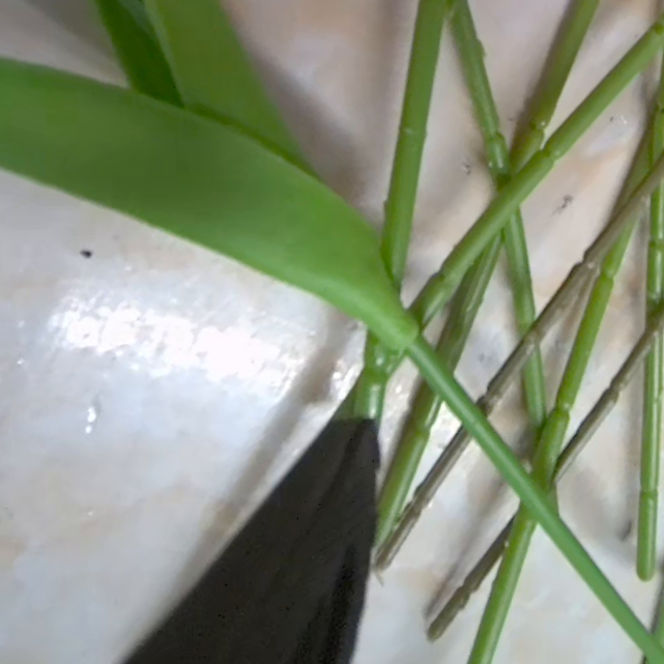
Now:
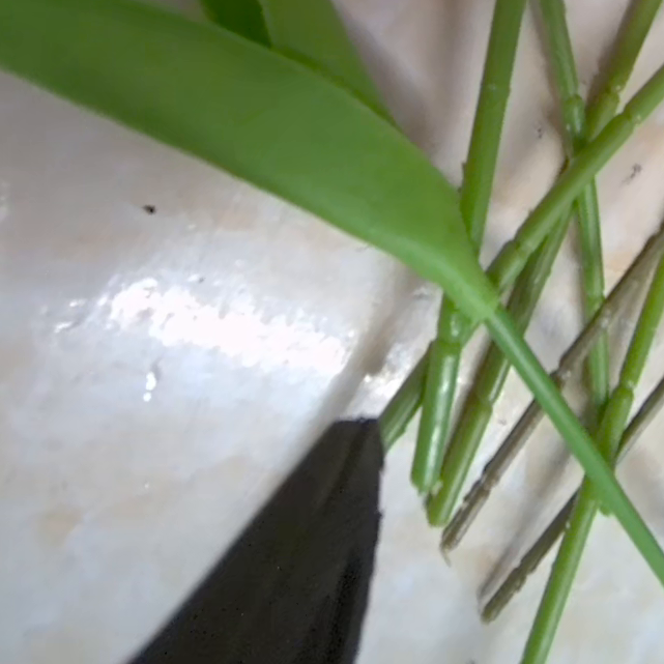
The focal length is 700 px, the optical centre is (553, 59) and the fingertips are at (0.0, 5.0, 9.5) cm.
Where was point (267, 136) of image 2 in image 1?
[182, 189]
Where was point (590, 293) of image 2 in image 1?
[522, 319]
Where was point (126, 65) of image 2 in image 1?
[43, 131]
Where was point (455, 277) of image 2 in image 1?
[374, 312]
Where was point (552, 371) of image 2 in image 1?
[478, 398]
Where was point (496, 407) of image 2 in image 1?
[433, 431]
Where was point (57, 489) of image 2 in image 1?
[3, 518]
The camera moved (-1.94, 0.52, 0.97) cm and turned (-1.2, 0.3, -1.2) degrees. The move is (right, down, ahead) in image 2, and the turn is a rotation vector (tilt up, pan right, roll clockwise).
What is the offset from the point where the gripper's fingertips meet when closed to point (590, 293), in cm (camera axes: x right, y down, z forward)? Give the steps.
Same point in image 1: (522, 319)
Lens distortion: small
Corrected for the turn = (522, 319) rotated by (1.2, -0.3, 1.2) degrees = (513, 302)
Shift in x = 513 - 590 = -77 px
Pixels from centre = 513 - 553 = -40 px
Depth = (focal length · move right - pixels from centre · move ahead) / shift = (700 · (-1.94) - (-40) · 0.97) / (-77) = (-1358 - (-38.8)) / (-77) = -1319.2 / (-77) = 17.1 cm
Right of the camera ≈ 0.9 cm
Down from the camera ≈ 5.4 cm
From the fingertips = (right, down, depth) - fingertips = (0.9, 5.4, 17.1) - (0.0, 5.0, 9.5) = (0.9, 0.4, 7.6) cm
Would the fingertips close on that exact spot? no
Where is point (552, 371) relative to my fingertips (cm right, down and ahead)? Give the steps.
Same point in image 1: (478, 398)
Lens distortion: small
Corrected for the turn = (478, 398) rotated by (1.2, -0.3, 1.2) degrees = (468, 379)
Shift in x = 468 - 552 = -84 px
Pixels from centre = 468 - 553 = -85 px
Depth = (focal length · move right - pixels from centre · move ahead) / shift = (700 · (-1.94) - (-85) · 0.97) / (-84) = (-1358 - (-82.45)) / (-84) = -1275.55 / (-84) = 15.2 cm
Right of the camera ≈ 0.0 cm
Down from the camera ≈ 6.4 cm
From the fingertips = (right, down, depth) - fingertips = (0.0, 6.4, 15.2) - (0.0, 5.0, 9.5) = (0.0, 1.4, 5.7) cm
Would the fingertips close on that exact spot? no
